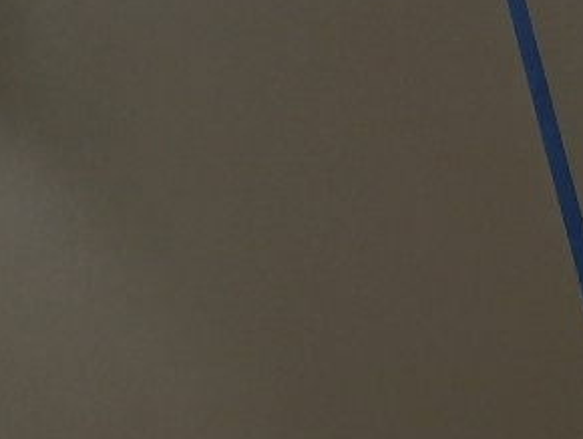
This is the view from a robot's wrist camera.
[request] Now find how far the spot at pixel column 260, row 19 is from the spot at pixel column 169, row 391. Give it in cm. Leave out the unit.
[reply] 21.3
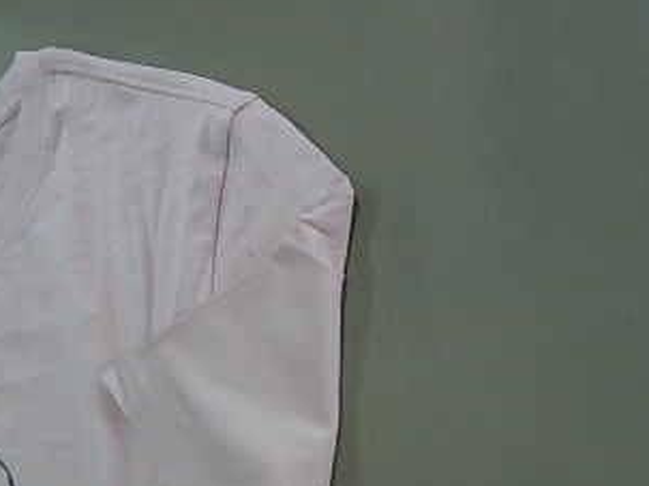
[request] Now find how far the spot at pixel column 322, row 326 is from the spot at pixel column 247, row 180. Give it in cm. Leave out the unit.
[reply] 7.8
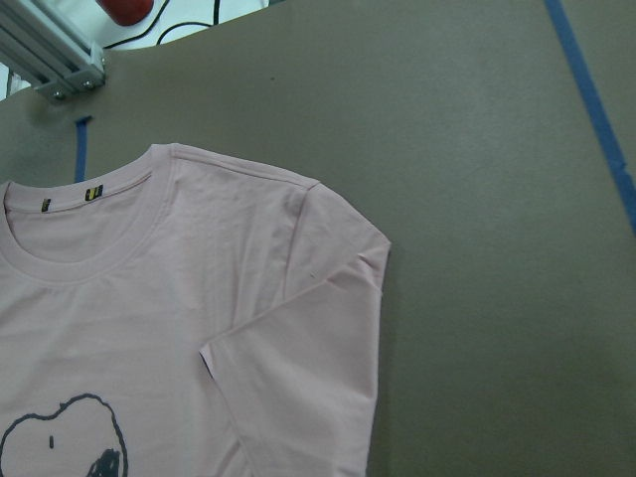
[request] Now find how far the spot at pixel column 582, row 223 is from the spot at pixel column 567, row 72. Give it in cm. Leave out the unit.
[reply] 11.0
